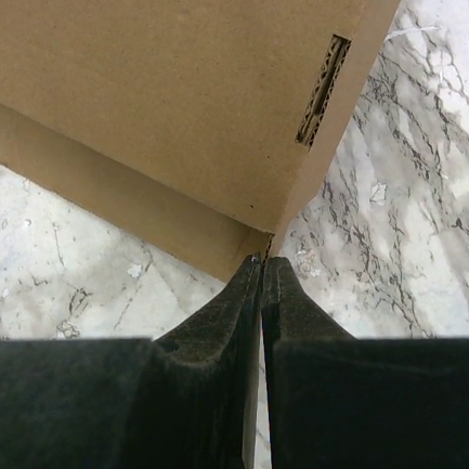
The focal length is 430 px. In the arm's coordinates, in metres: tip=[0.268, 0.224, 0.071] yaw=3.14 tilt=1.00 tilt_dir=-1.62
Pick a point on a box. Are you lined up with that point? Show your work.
Box: pixel (199, 70)
Spot straight below the gripper: (260, 263)
Offset right in the image ~ -0.020 m
Offset up in the image ~ 0.055 m
Image right, in the arm's axes = (cos(yaw), sin(yaw)) = (cos(3.14), sin(3.14)) = (-1.000, 0.002)
Image up, in the arm's axes = (-sin(yaw), cos(yaw)) = (-0.002, -1.000)
Move = offset right * image right + offset up * image up = -0.020 * (-1.000, 0.002) + 0.055 * (-0.002, -1.000) = (0.020, -0.055) m
Goal = tip + move = (0.268, 0.224) + (0.020, -0.055) = (0.288, 0.169) m
Length of the move = sqrt(0.020**2 + (-0.055)**2) = 0.059 m
Lined up (within 0.02 m)? 0.059 >= 0.02, so no
